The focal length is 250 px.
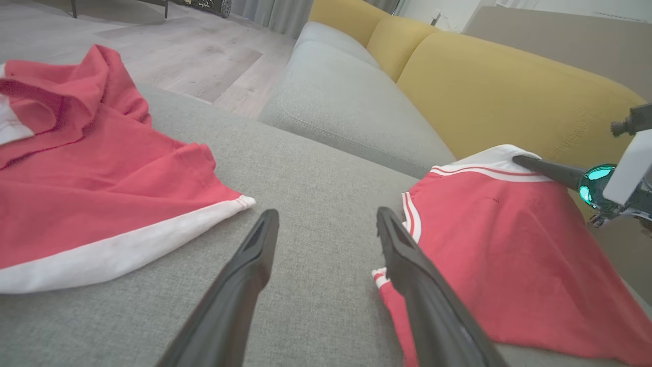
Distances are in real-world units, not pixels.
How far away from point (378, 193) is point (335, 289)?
6.39 inches

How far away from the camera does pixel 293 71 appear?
2.513 feet

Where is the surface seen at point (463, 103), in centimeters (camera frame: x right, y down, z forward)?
(46.9, -31.0, 84.1)

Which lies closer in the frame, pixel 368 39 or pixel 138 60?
pixel 138 60

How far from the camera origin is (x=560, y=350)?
22.2 centimetres

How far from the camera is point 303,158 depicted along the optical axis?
0.328 m

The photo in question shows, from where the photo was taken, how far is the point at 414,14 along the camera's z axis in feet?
7.703

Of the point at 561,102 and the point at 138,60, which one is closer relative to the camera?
the point at 561,102

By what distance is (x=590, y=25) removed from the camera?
31.66 inches

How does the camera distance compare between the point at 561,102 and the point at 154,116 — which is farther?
the point at 561,102

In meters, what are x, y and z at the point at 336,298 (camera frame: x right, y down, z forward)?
(0.008, 0.078, 0.187)

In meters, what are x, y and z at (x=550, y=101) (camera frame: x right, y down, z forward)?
(0.527, -0.219, 0.563)

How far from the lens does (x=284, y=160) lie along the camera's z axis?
0.306 metres

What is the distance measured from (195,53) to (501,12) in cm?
174.5

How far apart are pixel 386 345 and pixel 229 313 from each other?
153 millimetres

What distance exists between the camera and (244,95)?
1.327 meters

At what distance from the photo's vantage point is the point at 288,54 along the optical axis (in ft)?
7.898

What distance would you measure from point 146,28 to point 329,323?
6.846 feet

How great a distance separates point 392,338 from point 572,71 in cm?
79.5

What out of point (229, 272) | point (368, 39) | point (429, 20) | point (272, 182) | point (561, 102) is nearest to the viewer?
point (229, 272)

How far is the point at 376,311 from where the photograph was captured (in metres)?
0.191

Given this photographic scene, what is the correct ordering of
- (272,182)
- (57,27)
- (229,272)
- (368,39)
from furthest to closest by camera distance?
(368,39), (57,27), (272,182), (229,272)

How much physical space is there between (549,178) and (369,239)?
9.20 inches
